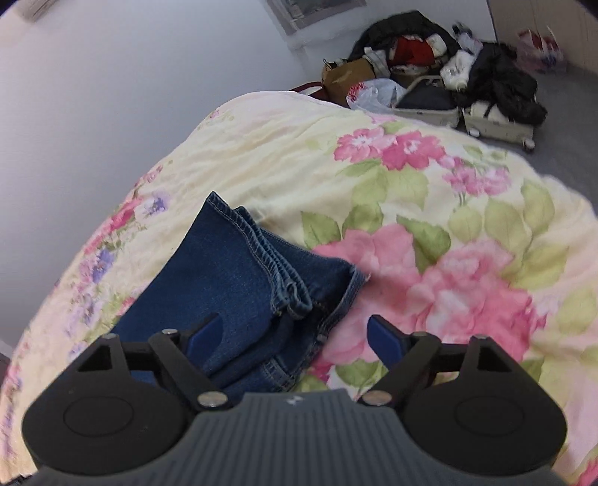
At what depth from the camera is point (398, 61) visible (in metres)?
1.53

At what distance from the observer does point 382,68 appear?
5.238ft

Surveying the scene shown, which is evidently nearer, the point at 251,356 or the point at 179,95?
the point at 251,356

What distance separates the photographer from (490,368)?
6.8 cm

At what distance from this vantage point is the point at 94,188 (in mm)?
1434

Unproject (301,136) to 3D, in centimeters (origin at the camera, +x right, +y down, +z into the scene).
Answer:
(1.1, -17.0, 40.1)

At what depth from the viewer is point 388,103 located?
147.8 cm

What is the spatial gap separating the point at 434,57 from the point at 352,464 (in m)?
2.15

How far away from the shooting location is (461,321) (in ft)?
0.58

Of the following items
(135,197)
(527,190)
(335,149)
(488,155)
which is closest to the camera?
(527,190)

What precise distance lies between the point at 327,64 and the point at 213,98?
869 mm

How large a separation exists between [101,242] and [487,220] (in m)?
0.83

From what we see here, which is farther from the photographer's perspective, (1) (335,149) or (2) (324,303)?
(1) (335,149)

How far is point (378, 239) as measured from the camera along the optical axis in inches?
9.02

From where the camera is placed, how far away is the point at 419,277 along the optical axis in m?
0.20

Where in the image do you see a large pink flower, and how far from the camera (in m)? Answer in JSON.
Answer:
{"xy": [449, 284], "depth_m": 0.192}

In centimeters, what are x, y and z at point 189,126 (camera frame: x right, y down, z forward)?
(-69.5, -79.5, 160.4)

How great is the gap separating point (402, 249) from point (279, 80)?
1984 mm
